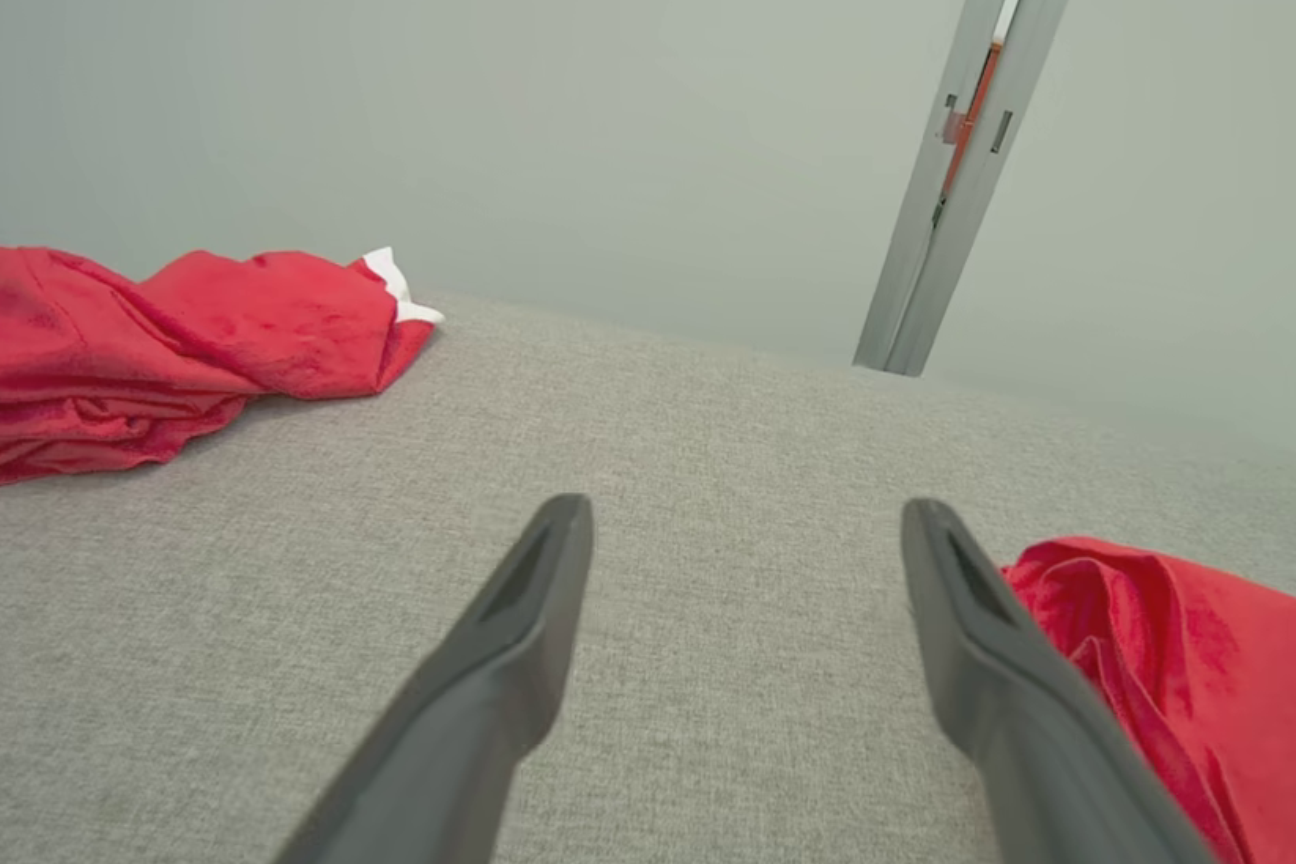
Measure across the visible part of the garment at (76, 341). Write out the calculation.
Physical size ≈ 7.6 cm
Endpoints: (76, 470), (77, 256)
Apparent size = √((77 − 76)² + (470 − 256)²) = 214 px
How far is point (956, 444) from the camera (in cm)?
39.6
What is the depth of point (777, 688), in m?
0.24
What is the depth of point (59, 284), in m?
0.25
